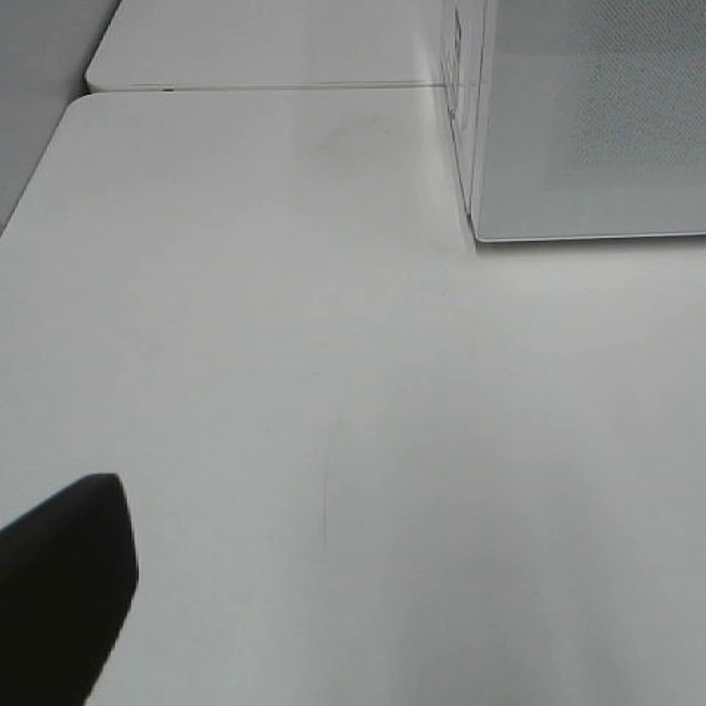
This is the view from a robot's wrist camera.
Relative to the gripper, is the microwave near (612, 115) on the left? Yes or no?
no
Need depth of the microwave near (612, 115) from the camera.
47 centimetres
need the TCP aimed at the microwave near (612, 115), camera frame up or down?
up
